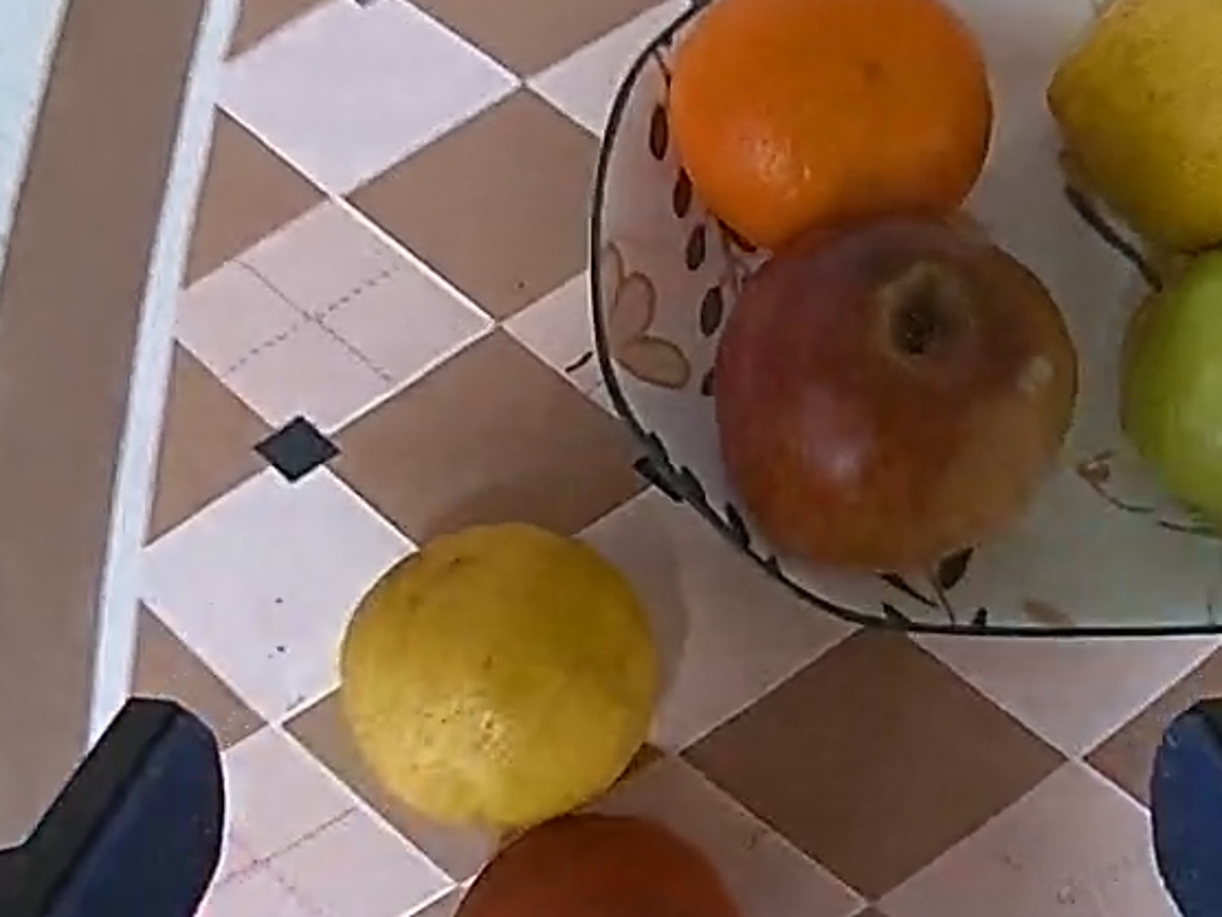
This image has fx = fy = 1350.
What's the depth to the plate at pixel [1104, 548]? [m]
0.264 meters.
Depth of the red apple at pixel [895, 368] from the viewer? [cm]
22.1 centimeters.
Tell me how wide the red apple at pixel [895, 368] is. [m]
0.063 meters.
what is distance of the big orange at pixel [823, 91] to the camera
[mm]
247 millimeters.
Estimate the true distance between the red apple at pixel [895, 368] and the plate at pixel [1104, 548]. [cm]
7.7 centimeters.
